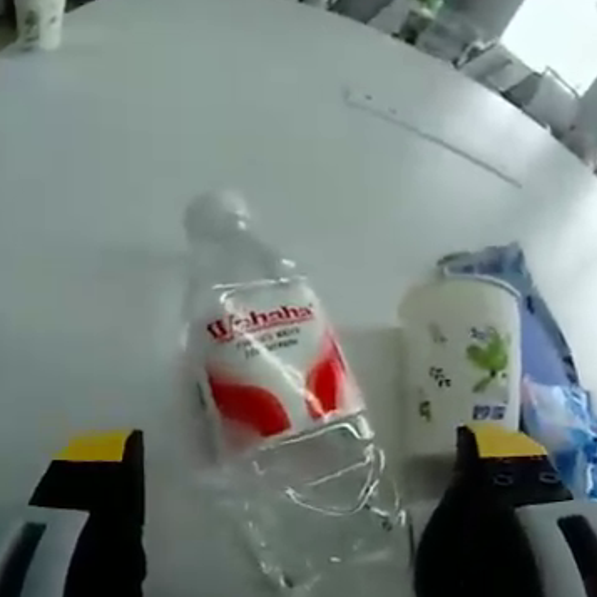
> Rotating the image by a half turn, which half holds the paper cup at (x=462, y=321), right or left?
Left.
> If the bottle at (x=310, y=489) started tipping sideways toward the paper cup, which side of the bottle at (x=310, y=489), right or left as the camera sees it, would need a brace?
Right.
> If a scanner read this picture from top to bottom, which of the paper cup or the bottle at (x=310, y=489) would get scanned last?
The bottle.
